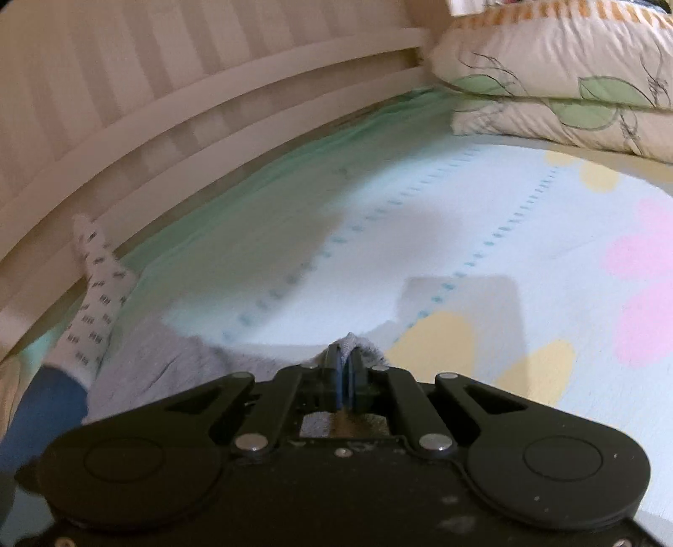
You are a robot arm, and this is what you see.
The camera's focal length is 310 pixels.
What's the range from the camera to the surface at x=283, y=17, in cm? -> Somewhere near 60.6 centimeters.
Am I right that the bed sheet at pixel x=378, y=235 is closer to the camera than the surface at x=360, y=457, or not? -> no
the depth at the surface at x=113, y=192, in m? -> Looks like 0.505 meters.
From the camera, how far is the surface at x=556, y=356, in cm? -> About 19.4 centimeters from the camera.
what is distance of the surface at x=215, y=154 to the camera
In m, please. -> 0.601 meters from the camera.
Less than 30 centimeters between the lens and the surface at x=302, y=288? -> no
